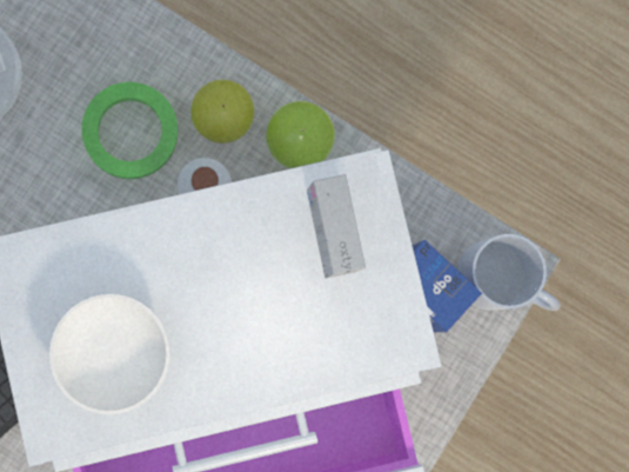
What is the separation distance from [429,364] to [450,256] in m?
0.41

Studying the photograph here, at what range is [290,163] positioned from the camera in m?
1.64

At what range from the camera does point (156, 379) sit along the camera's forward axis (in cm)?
126.0

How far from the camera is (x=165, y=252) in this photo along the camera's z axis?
1290 mm

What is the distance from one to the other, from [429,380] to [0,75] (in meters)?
0.62

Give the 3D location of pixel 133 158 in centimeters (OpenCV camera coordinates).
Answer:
(-21.7, -9.3, 167.4)

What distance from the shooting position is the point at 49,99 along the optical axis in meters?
1.67

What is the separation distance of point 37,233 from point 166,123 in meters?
0.41

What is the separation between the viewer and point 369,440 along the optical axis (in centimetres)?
153.3

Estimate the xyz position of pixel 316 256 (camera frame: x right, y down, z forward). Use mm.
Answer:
(2, 19, 1302)

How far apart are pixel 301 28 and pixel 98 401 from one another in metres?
1.22

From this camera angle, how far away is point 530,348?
2356mm

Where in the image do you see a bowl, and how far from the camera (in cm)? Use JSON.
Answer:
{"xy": [109, 354], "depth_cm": 127.5}

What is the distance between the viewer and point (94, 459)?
4.218 ft

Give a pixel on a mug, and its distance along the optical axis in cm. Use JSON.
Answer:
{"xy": [507, 273], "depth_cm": 169.9}

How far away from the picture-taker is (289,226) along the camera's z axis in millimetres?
1302
